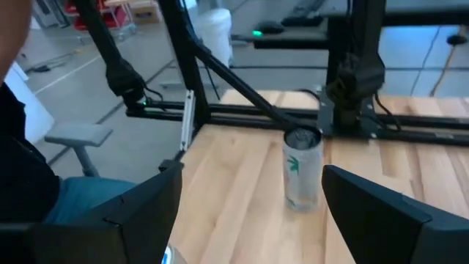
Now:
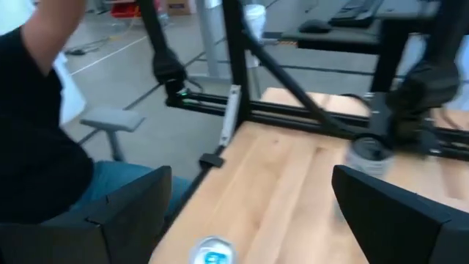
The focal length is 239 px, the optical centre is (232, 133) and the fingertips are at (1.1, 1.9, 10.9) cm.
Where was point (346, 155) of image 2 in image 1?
[282, 147]
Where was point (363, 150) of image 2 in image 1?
[294, 141]
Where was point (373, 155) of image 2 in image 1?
[306, 144]
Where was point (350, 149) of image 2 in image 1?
[284, 141]
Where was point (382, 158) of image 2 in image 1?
[311, 147]
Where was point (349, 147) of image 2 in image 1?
[283, 140]
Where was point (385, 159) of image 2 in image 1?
[315, 147]
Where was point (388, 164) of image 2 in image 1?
[318, 152]
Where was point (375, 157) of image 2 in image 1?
[307, 146]
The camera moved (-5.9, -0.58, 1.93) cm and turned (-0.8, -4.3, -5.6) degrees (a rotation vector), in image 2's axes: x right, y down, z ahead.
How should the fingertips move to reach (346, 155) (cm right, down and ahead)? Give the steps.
In image 1: (282, 147)
Lens distortion: small
Without the rotation = (282, 147) rotated by (0.8, 4.3, 5.6) degrees = (299, 150)
Shift in x = 299 - 346 = -47 px
Pixels from centre = 299 - 232 = 67 px
Depth = (focal length * move right - pixels from centre * move ahead) / shift = (239 * (-5.9) - 67 * 1.93) / (-47) = (-1410.1 - 129.31) / (-47) = -1539.41 / (-47) = 32.8 cm
Right of the camera ~ 15.9 cm
Down from the camera ~ 3.1 cm
Offset = (right, down, depth) - fingertips = (15.9, 3.1, 32.8) - (1.1, 1.9, 10.9) = (14.8, 1.2, 21.9) cm
Would the fingertips close on that exact spot? no
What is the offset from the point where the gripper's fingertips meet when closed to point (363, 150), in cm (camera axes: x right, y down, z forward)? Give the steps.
In image 1: (294, 141)
Lens distortion: small
Without the rotation = (294, 141) rotated by (0.8, 4.3, 5.6) degrees = (313, 145)
Shift in x = 313 - 363 = -50 px
Pixels from centre = 313 - 232 = 81 px
Depth = (focal length * move right - pixels from centre * move ahead) / shift = (239 * (-5.9) - 81 * 1.93) / (-50) = (-1410.1 - 156.33) / (-50) = -1566.43 / (-50) = 31.3 cm
Right of the camera ~ 17.3 cm
Down from the camera ~ 2.3 cm
Offset = (right, down, depth) - fingertips = (17.3, 2.3, 31.3) - (1.1, 1.9, 10.9) = (16.2, 0.4, 20.4) cm
Would the fingertips close on that exact spot? no
